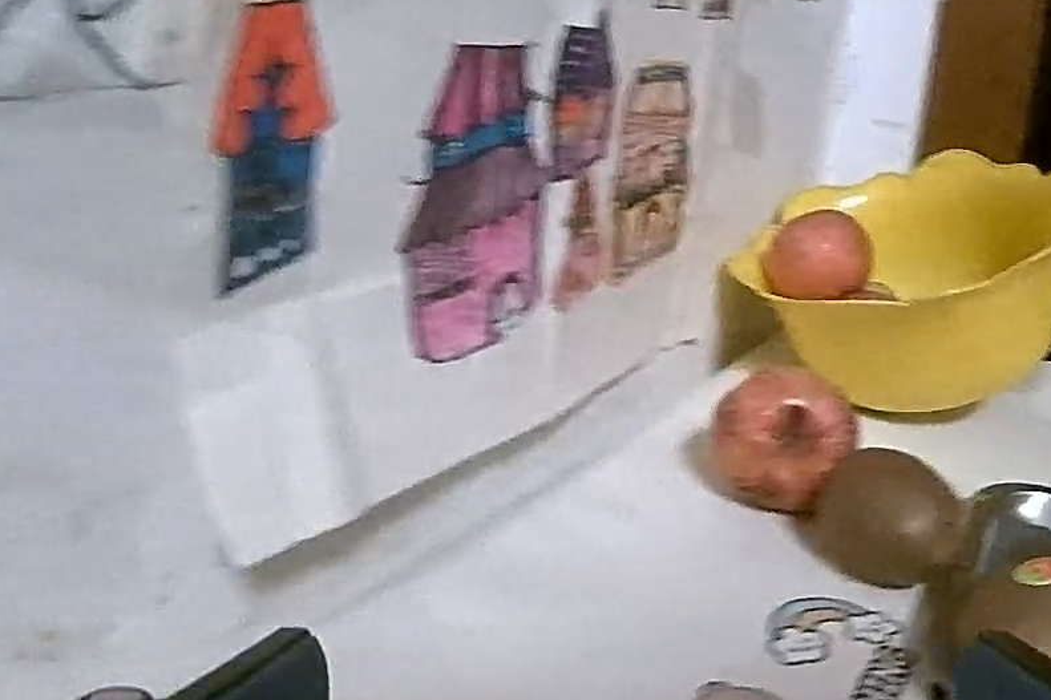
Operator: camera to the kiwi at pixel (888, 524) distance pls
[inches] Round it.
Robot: Estimated at 15 inches.
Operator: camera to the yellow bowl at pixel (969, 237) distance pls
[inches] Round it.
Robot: Estimated at 25 inches.
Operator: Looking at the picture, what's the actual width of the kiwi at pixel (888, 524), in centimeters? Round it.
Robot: Roughly 6 centimeters.
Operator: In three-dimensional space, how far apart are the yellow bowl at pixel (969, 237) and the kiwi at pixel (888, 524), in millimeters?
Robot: 322 millimeters
